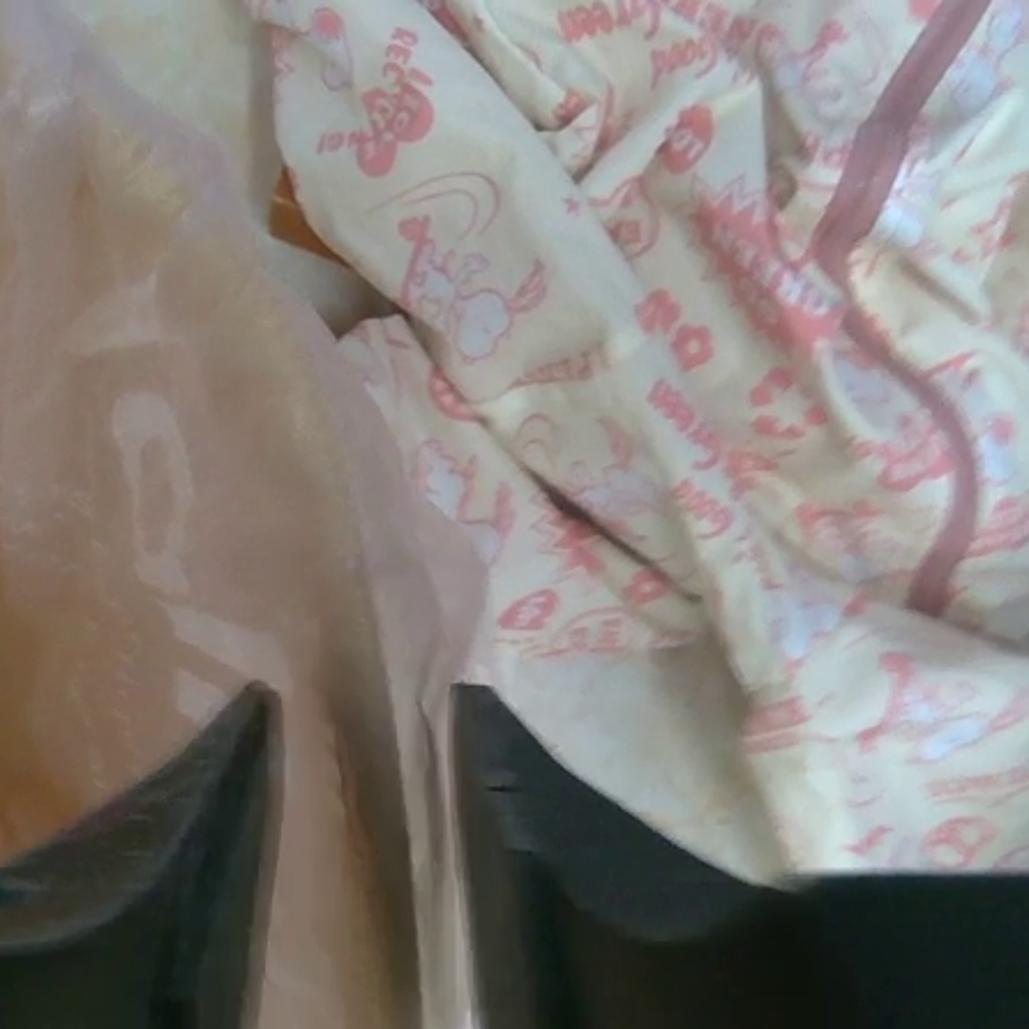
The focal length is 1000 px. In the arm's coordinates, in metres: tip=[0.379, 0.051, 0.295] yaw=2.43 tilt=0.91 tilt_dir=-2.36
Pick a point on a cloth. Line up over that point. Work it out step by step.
Cloth: at (780, 243)
Spot straight below the gripper: (321, 645)
Gap right in the image ≈ 0.149 m
Gap up in the image ≈ 0.132 m
Image right, in the arm's axes = (cos(yaw), sin(yaw)) = (cos(2.43), sin(2.43)) = (-0.757, 0.653)
Image up, in the arm's axes = (-sin(yaw), cos(yaw)) = (-0.653, -0.757)
Move = gap right × image right + gap up × image up = 0.149 × (-0.757, 0.653) + 0.132 × (-0.653, -0.757) = (-0.199, -0.003) m
Goal = tip + move = (0.379, 0.051) + (-0.199, -0.003) = (0.180, 0.048) m
Distance to move = √((-0.199)² + (-0.003)²) = 0.199 m
Already lined up (within 0.02 m)? 0.199 ≥ 0.02, so no
